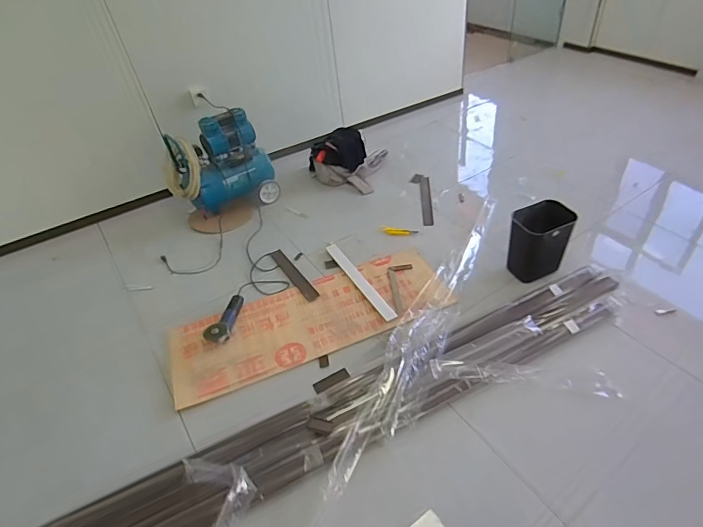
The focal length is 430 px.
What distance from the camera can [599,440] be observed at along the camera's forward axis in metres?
1.600

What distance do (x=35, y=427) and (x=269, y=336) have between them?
0.888 m

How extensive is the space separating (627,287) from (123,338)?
7.849 feet

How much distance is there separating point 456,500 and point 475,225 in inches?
56.57

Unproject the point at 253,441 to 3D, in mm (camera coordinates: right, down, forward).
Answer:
(-349, 648, 1609)

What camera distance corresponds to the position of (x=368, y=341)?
73.88 inches

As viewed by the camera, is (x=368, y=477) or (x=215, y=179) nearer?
(x=368, y=477)

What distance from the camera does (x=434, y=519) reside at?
1378mm

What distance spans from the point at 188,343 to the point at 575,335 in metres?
1.688

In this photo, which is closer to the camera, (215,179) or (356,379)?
(356,379)

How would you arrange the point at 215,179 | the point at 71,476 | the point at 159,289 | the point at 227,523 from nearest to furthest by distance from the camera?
the point at 227,523 < the point at 71,476 < the point at 159,289 < the point at 215,179

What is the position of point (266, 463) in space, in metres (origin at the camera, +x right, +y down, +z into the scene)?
(-0.277, 0.669, 1.470)

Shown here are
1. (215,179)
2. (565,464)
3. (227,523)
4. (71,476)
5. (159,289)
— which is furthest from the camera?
(215,179)

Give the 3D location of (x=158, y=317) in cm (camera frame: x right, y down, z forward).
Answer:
(-91.9, 26.3, 218.3)

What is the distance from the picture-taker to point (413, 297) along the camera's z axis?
2.053 metres

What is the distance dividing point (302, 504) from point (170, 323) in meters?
1.151

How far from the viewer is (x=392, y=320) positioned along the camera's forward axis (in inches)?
76.63

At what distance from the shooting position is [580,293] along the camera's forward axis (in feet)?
6.789

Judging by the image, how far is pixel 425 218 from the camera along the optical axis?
260.9cm

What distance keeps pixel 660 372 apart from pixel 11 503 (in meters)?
2.465

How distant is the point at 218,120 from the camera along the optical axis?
253.5 centimetres

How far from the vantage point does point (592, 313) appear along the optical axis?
6.220ft

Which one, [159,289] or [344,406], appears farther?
[159,289]
